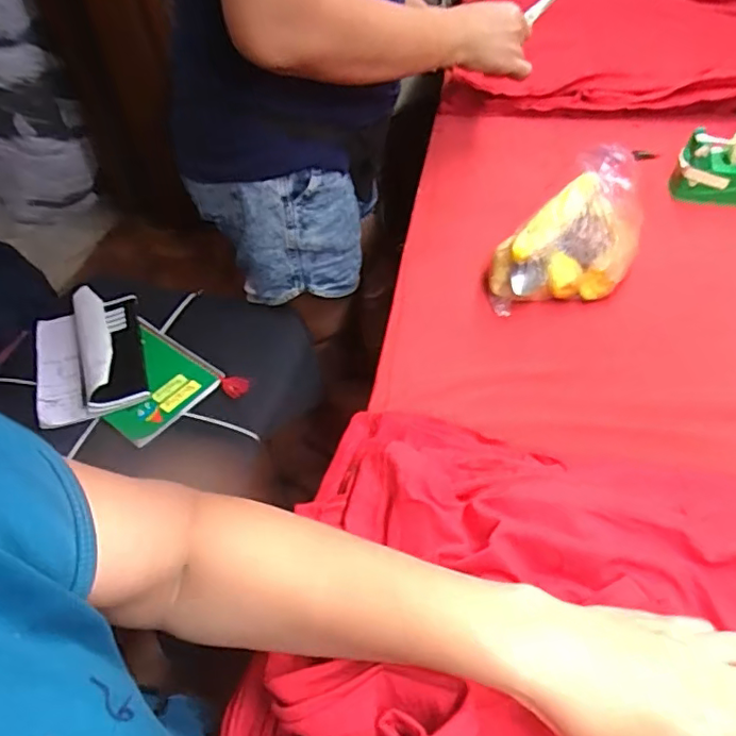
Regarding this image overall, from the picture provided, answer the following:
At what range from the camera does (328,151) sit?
79.0 centimetres

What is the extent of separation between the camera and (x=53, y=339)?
2.909 ft

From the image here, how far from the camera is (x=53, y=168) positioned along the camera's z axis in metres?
2.118

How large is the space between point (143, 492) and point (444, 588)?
160 millimetres

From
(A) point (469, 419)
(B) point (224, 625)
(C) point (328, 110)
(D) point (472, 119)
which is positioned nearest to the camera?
(B) point (224, 625)

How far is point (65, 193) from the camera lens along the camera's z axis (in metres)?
2.170

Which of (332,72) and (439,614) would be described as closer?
(439,614)

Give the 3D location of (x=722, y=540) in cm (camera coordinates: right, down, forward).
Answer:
(22.7, 11.1, 38.3)

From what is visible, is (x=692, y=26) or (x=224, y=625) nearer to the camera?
(x=224, y=625)

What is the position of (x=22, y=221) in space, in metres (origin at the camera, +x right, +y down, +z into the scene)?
(-1.274, -0.540, 2.206)

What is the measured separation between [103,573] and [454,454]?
0.950 ft

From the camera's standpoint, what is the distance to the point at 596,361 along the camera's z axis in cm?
57.4

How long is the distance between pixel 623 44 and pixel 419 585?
120.5 centimetres

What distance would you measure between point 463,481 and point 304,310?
24.55 inches

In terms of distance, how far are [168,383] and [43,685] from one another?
0.638 m

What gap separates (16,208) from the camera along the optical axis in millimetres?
2182

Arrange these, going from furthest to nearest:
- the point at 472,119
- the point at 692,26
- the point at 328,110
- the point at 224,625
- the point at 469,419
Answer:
the point at 692,26 → the point at 472,119 → the point at 328,110 → the point at 469,419 → the point at 224,625

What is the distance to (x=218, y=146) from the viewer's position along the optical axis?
86.1cm

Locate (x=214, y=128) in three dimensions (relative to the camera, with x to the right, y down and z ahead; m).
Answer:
(-0.217, -0.338, 0.843)

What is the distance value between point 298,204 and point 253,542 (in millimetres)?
580

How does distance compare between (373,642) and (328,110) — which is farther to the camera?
(328,110)

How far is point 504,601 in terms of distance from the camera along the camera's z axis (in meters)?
0.292

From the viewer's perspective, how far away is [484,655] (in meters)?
0.275
